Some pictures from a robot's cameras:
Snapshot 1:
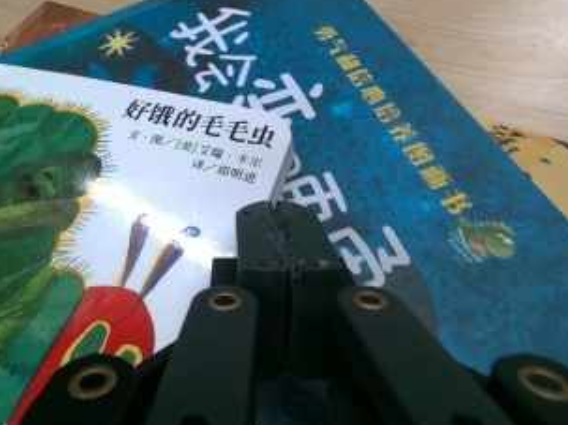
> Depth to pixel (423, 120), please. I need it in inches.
Approx. 5.3 inches.
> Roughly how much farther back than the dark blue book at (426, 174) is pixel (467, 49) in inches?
Approx. 2.5 inches.
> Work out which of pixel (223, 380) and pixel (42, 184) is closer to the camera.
Pixel (223, 380).
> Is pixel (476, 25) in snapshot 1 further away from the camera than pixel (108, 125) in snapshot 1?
Yes.
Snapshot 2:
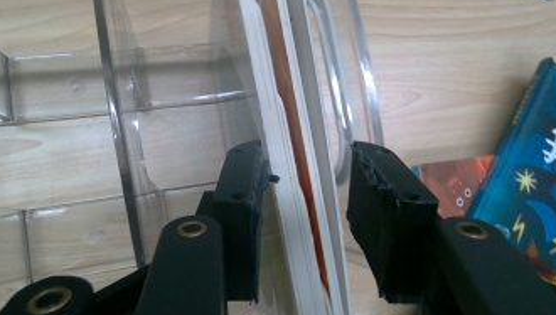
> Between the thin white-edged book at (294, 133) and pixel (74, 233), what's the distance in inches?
Approx. 7.0 inches.
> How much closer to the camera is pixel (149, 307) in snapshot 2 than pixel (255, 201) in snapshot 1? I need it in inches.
1.8 inches.
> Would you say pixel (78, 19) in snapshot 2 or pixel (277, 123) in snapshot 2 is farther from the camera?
Pixel (78, 19) in snapshot 2.
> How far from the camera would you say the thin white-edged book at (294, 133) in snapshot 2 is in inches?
Approx. 4.9 inches.
